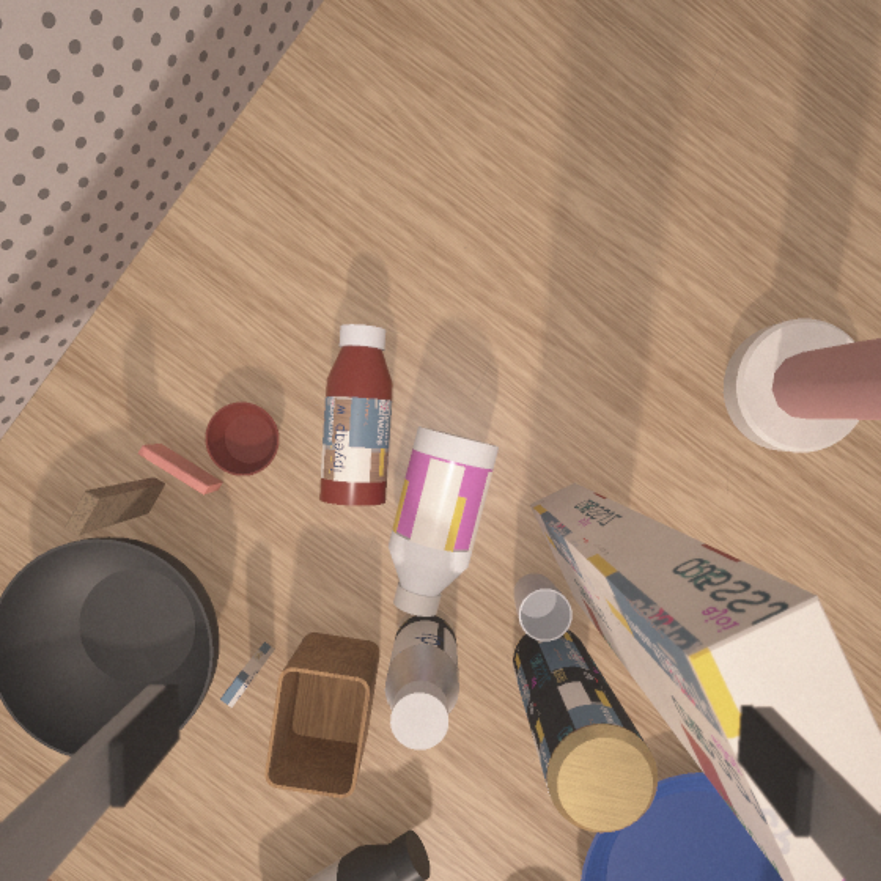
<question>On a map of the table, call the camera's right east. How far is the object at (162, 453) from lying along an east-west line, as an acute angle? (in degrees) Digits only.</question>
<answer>32</answer>
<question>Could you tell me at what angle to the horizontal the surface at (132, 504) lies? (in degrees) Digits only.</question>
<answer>90</answer>
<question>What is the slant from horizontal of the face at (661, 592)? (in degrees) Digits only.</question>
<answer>90</answer>
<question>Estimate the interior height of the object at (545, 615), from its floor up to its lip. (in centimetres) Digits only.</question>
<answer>3</answer>
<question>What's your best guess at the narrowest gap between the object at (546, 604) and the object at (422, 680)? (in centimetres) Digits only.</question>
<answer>4</answer>
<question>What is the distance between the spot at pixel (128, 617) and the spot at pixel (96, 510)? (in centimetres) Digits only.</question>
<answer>11</answer>
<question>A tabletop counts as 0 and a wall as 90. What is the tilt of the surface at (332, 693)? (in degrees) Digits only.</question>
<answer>0</answer>
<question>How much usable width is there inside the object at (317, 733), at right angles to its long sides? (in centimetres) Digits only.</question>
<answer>5</answer>
